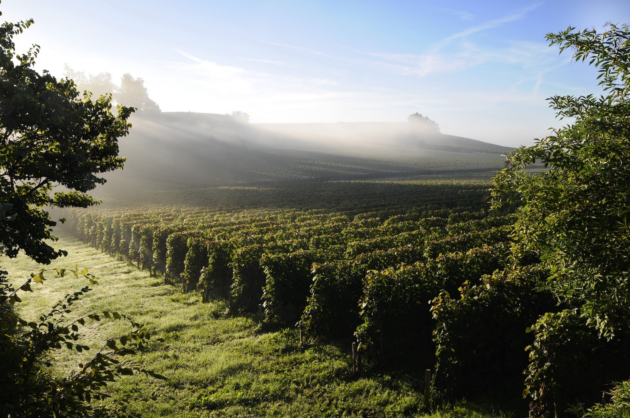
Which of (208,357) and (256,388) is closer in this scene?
(256,388)

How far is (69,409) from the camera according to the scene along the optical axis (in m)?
3.70

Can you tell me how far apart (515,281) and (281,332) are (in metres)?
7.40

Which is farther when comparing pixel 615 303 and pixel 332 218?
pixel 332 218

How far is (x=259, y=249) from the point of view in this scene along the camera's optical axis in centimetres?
1497

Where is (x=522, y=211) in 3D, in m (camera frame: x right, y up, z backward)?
(4.22, -0.06, -6.91)

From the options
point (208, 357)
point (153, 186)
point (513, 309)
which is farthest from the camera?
point (153, 186)

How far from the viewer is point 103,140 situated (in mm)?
9578

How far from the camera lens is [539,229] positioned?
6375 millimetres

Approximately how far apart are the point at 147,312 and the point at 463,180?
64.5 m

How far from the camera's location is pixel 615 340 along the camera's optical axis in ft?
22.9

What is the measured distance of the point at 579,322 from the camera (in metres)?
6.37

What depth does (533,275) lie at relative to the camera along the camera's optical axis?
357 inches

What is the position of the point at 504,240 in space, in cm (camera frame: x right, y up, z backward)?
(884, -145, -1583)

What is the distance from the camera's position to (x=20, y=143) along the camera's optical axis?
322 inches

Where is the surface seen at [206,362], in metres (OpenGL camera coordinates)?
(-3.26, -4.63, -10.22)

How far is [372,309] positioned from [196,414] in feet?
16.5

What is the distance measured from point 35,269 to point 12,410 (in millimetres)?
26198

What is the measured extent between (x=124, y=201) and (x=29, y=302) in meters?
36.8

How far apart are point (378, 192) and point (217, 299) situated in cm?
3558

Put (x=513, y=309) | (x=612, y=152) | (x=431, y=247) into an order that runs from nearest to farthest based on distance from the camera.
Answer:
1. (x=612, y=152)
2. (x=513, y=309)
3. (x=431, y=247)

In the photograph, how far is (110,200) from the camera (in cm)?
5250
